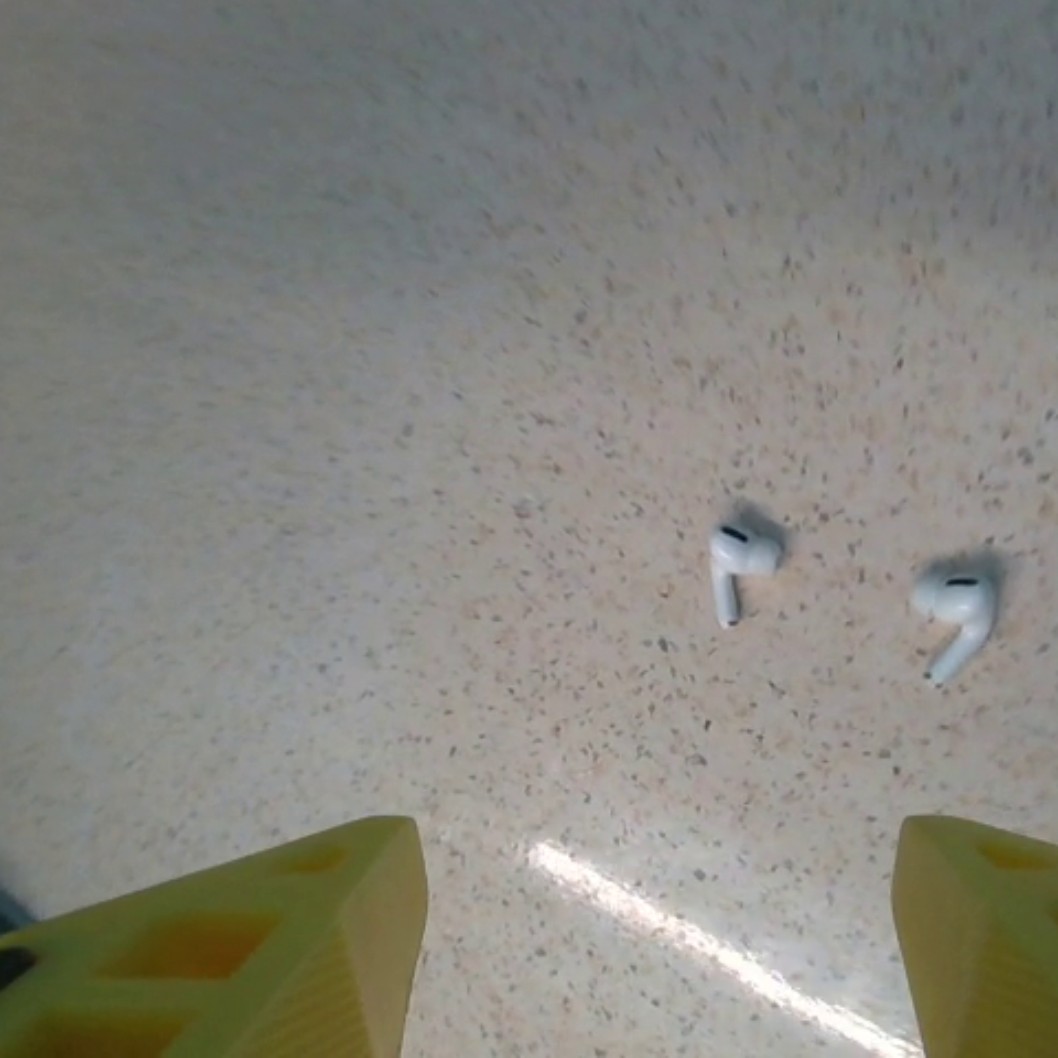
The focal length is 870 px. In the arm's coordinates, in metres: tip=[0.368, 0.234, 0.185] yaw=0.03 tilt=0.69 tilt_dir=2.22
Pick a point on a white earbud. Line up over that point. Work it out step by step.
White earbud: at (741, 552)
Where the gripper would land: (916, 702)
Offset right in the picture ≈ -0.047 m
Offset up in the picture ≈ 0.044 m
Picture right, in the arm's axes = (cos(yaw), sin(yaw)) = (cos(0.03), sin(0.03)) = (1.000, 0.030)
Picture up, in the arm's axes = (-sin(yaw), cos(yaw)) = (-0.030, 1.000)
Move = offset right × picture right + offset up × picture up = -0.047 × (1.000, 0.030) + 0.044 × (-0.030, 1.000) = (-0.048, 0.043) m
Target = tip + move = (0.368, 0.234) + (-0.048, 0.043) = (0.320, 0.277) m
Length of the move = √((-0.048)² + 0.043²) = 0.064 m
Lined up before the move (within 0.02 m)? 0.064 ≥ 0.02, so no
